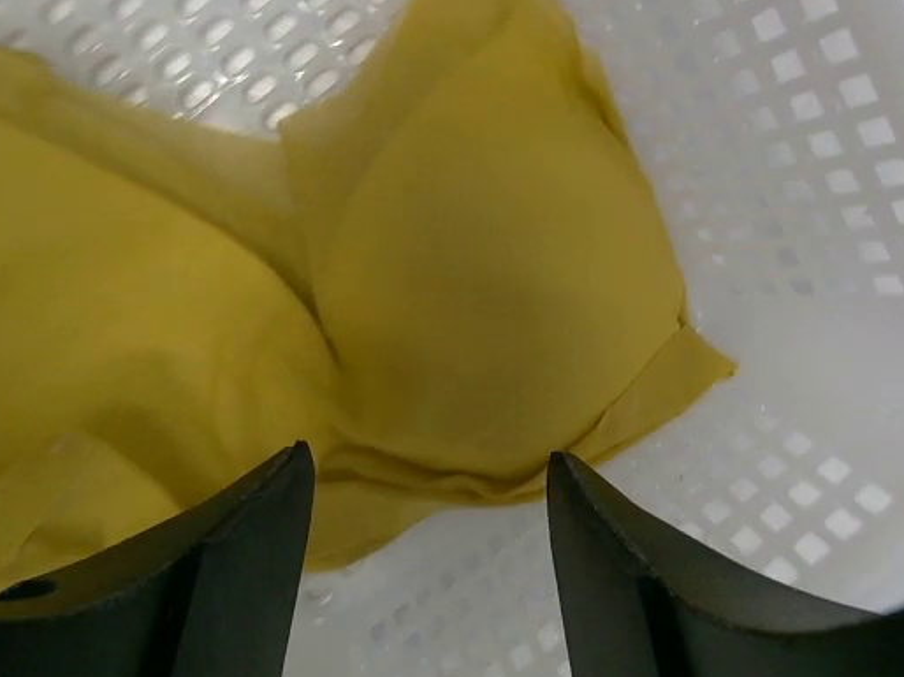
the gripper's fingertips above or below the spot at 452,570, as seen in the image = above
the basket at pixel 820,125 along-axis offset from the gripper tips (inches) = 2.7
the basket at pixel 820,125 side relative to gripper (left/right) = right
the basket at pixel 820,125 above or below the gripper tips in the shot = above
